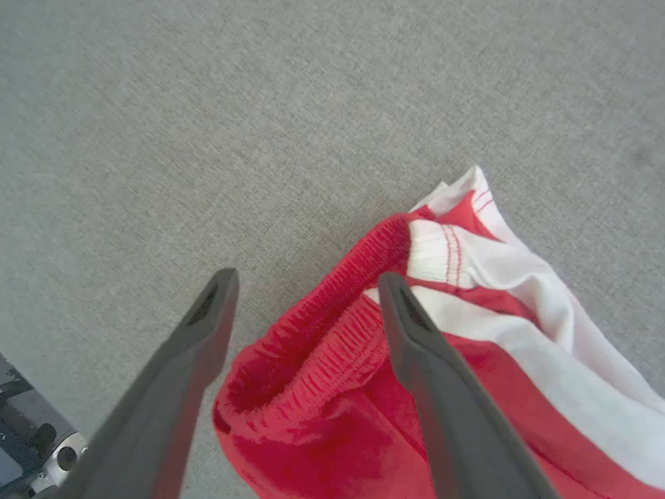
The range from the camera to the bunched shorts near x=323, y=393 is 13.3 cm.
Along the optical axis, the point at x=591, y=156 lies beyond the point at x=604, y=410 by 3.0 cm.
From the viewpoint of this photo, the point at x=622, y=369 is 15.1 cm away.
